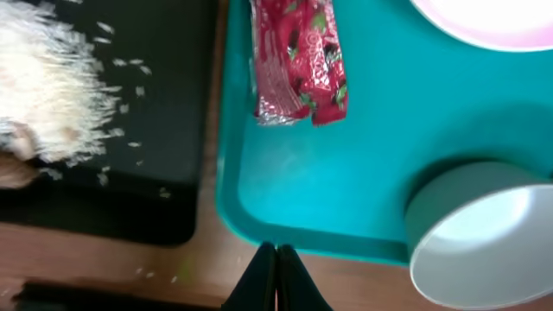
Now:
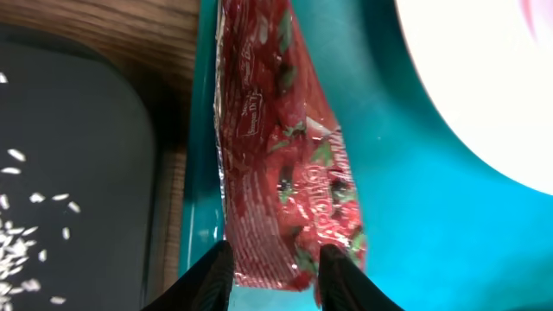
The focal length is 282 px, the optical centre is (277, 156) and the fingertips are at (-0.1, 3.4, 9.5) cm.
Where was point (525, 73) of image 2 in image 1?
out of view
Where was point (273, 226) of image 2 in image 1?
[284, 74]
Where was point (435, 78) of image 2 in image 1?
out of view
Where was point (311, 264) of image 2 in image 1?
[310, 102]
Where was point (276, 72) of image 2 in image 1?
out of view
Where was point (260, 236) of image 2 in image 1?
[276, 79]
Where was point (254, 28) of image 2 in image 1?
out of view
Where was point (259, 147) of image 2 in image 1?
[278, 7]
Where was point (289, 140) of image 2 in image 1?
[297, 4]
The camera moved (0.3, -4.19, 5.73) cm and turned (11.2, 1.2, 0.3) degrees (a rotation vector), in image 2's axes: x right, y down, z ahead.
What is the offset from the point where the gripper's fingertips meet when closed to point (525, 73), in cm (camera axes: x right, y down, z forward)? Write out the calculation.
Same point in image 1: out of view, so can't triangulate
Estimated depth ≈ 9.1 cm
Right of the camera = (x − centre x) × depth / focal length = (525 − 277) × 9.1 / 282 = 8.0 cm
Down from the camera = (y − centre y) × depth / focal length = (73 − 156) × 9.1 / 282 = -2.7 cm
From the fingertips = (right, down, depth) − fingertips = (8.0, -2.7, 9.1) − (-0.1, 3.4, 9.5) = (8.1, -6.1, -0.4) cm
Is that point where the fingertips would close? no
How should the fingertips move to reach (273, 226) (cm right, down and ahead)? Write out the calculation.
Same point in image 1: (284, 74)
Lens distortion: small
With the camera's turn undone = (284, 74) rotated by (-11.2, -1.2, -0.3) degrees = (278, 131)
Parallax in y = 131 − 226 = -95 px
Pixels from centre = 131 − 156 = -25 px
Depth = (focal length × move down − pixels from centre × move ahead) / parallax = (282 × (-4.19) − (-25) × 5.73) / (-95) = (-1181.58 − (-143.25)) / (-95) = -1038.33 / (-95) = 10.9 cm
Right of the camera = (x − centre x) × depth / focal length = (273 − 277) × 10.9 / 282 = -0.2 cm
Down from the camera = (y − centre y) × depth / focal length = (226 − 156) × 10.9 / 282 = 2.7 cm
From the fingertips = (right, down, depth) − fingertips = (-0.2, 2.7, 10.9) − (-0.1, 3.4, 9.5) = (-0.1, -0.7, 1.4) cm
Is that point where the fingertips would close? no
